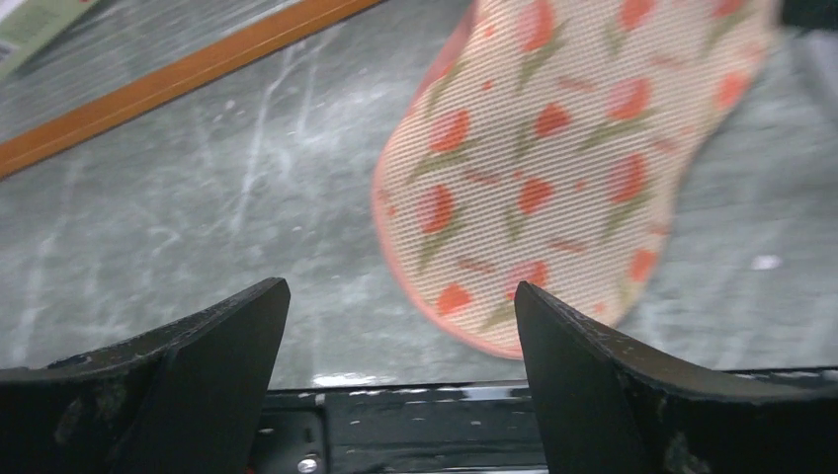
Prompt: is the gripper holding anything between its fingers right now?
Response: no, there's nothing held between the two fingers.

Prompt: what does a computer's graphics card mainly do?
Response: it renders images and video so they can be shown on a screen.

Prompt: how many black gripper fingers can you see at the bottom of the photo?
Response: there are two black gripper fingers.

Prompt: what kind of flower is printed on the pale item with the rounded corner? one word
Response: tulip

Prompt: Work out how far the gripper fingertips are from the pink zip edging at pixel [395, 264]. Use metres.
Response: 0.112

